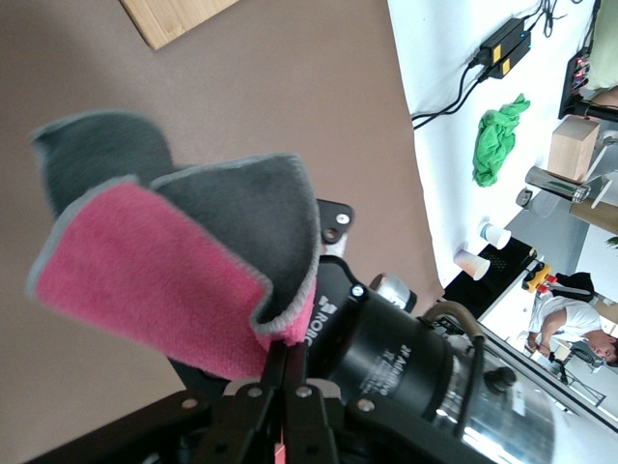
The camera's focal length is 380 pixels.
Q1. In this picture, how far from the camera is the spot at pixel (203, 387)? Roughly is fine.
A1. 19 cm.

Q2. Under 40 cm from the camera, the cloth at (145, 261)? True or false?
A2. True.

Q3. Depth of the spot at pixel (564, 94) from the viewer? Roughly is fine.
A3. 113 cm.

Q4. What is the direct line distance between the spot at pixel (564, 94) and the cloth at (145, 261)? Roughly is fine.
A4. 135 cm.

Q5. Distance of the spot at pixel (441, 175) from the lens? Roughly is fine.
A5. 92 cm.

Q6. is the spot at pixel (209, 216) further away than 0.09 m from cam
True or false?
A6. True.

